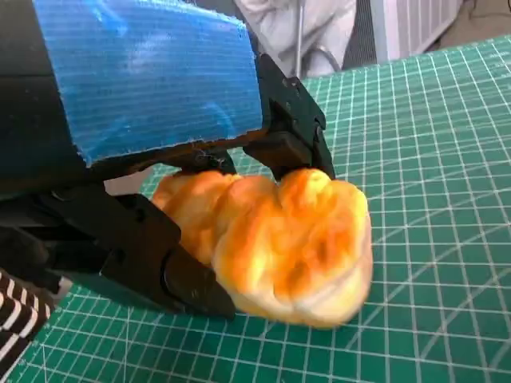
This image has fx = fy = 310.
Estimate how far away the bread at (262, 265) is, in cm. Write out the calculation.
True size ≈ 6.1 cm
Edges: (261, 176), (263, 316)
Size in pixels = √((263 - 261)² + (316 - 176)²) = 140 px
Depth = focal length × true size / size in pixels = 310 × 6.1 / 140 = 13.5 cm
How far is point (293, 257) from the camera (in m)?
0.13
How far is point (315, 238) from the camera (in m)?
0.13
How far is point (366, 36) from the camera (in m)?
1.11
